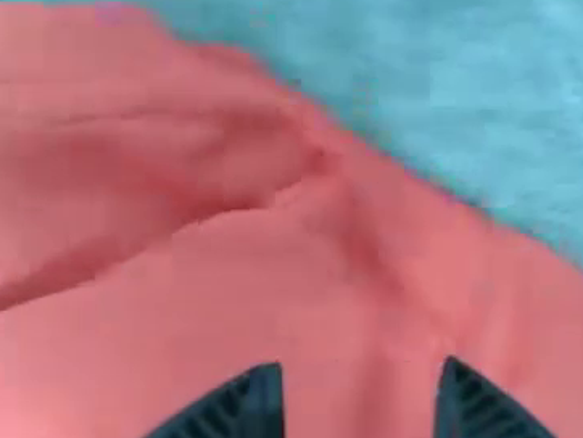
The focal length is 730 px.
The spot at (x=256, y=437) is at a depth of 0.116 metres.
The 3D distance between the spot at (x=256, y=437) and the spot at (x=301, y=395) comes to 0.053 metres.
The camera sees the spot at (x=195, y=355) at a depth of 0.170 metres.
